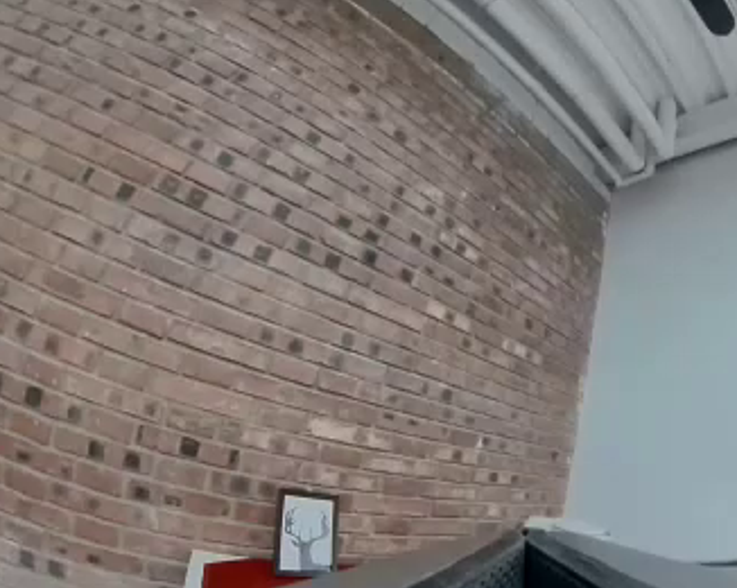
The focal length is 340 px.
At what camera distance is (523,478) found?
1016 millimetres

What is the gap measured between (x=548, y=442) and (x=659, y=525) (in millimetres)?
533

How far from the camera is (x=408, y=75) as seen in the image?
1152 mm

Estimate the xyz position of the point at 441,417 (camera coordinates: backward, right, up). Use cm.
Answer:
(-96.1, 20.1, -36.3)

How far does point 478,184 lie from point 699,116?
4.025 feet

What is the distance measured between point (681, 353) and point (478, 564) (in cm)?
138.6

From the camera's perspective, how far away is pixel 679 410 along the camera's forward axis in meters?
0.809

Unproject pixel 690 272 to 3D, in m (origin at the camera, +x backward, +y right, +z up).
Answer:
(-0.984, 1.258, 0.160)

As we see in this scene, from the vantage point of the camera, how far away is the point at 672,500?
0.686 m

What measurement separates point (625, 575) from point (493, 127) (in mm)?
1484

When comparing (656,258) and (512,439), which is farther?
(656,258)

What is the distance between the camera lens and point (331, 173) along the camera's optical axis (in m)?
0.989

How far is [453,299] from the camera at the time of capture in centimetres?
105.6

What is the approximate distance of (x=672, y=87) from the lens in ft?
3.715

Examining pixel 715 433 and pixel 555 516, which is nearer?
pixel 715 433

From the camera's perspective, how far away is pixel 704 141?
1.053 meters

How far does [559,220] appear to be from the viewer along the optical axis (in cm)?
133.7

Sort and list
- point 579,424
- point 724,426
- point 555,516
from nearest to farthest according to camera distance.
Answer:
point 724,426, point 555,516, point 579,424

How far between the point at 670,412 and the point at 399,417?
3.223 ft

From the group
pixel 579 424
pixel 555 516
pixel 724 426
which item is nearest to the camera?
pixel 724 426

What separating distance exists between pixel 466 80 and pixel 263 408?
132.2cm

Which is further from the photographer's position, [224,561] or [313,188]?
[313,188]

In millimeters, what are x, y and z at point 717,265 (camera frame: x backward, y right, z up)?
(-885, 1312, 195)
